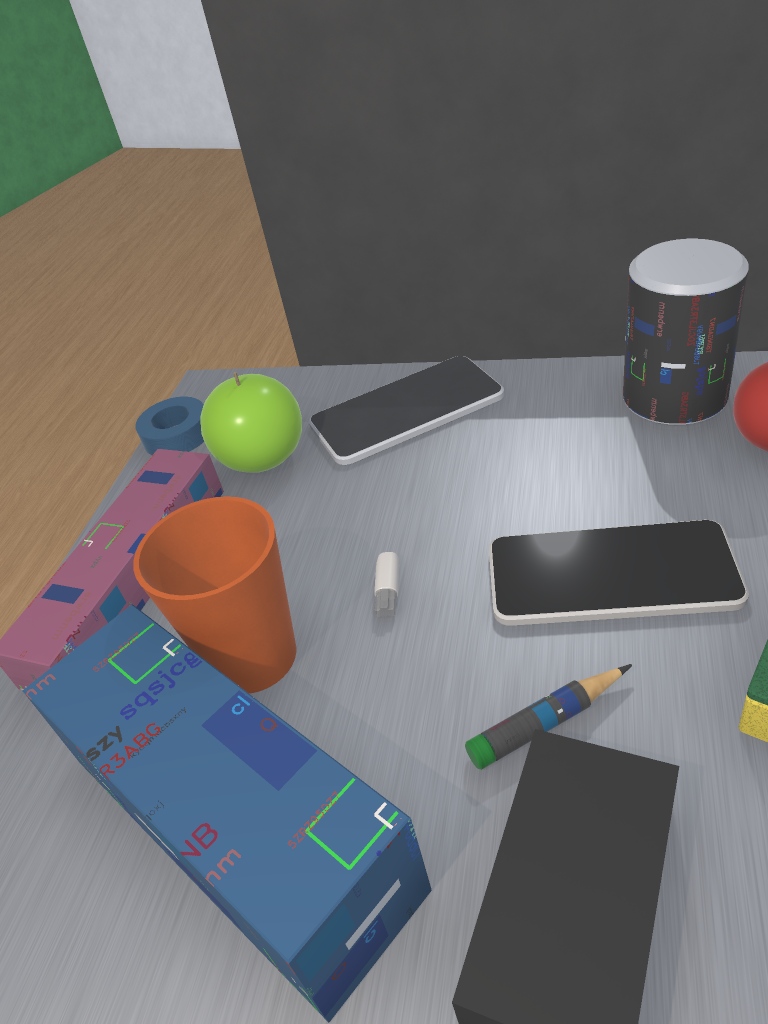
1. Q: distance between the cup near 230,613 and the marker near 538,718 in millimeters? Use a full sentence.
A straight line from the cup near 230,613 to the marker near 538,718 would be 164 mm long.
2. how far behind the plug near 386,584, depth-wise, is the phone near 404,409 in millimeters? Use a full sentence.
Relative to the plug near 386,584, the phone near 404,409 is further back by 139 mm.
3. Which is closest to the camera between the cup near 230,613 and the surface at 305,399? Use a full sentence.
Comparing how far the cup near 230,613 and the surface at 305,399 are from the camera, the nearer is the cup near 230,613.
